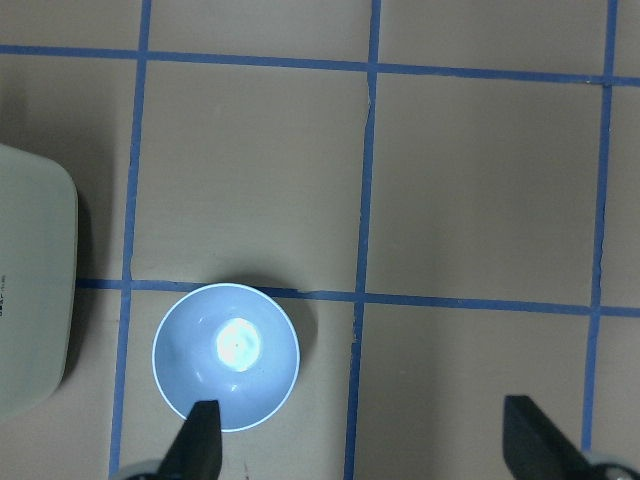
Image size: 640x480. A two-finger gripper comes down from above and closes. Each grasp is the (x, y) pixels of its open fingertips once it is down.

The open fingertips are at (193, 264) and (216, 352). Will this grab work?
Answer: Yes

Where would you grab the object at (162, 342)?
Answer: [[179, 279], [215, 350]]

